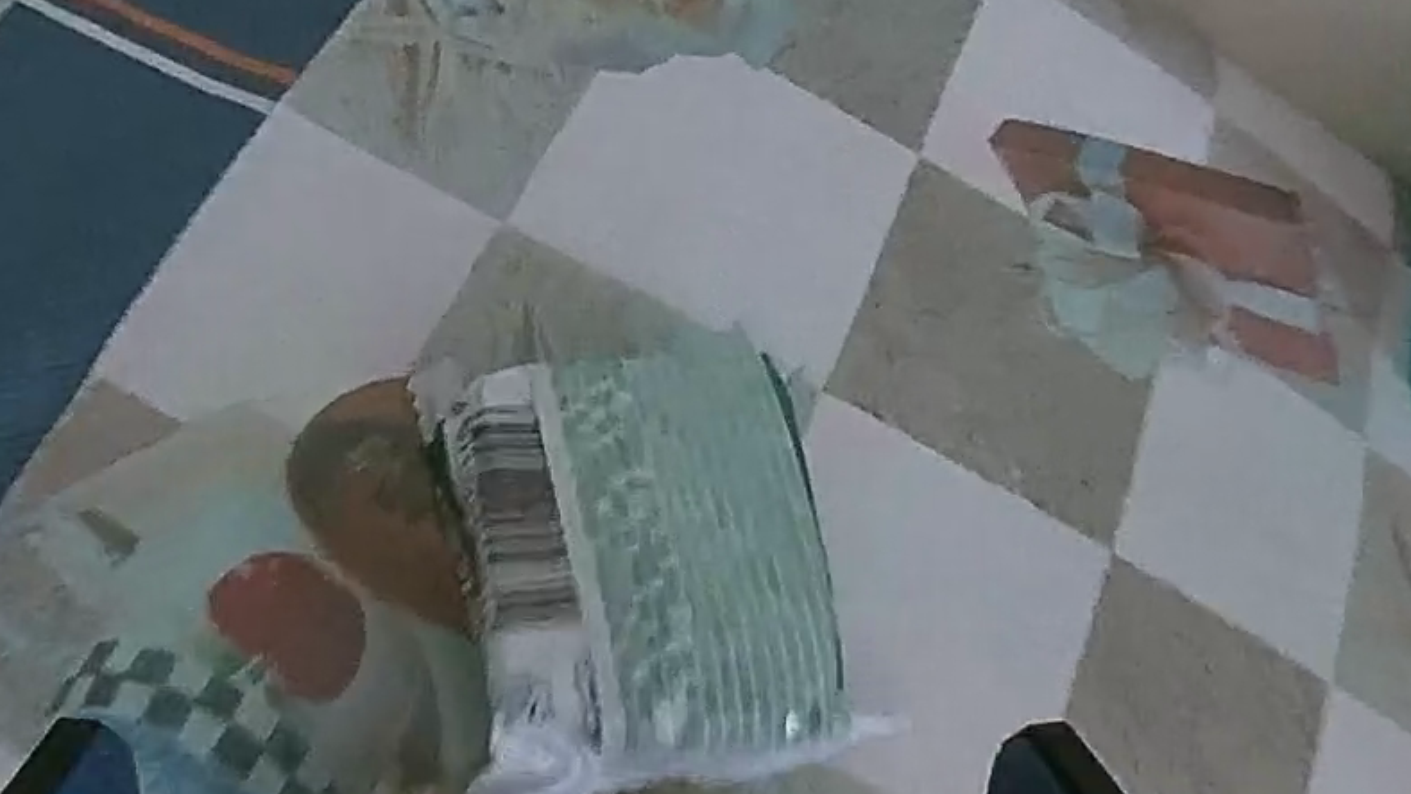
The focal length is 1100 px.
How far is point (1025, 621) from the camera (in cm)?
18.5
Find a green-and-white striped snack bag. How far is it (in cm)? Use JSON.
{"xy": [652, 588], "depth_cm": 15.1}
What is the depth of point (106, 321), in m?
0.18
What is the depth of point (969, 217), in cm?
21.3
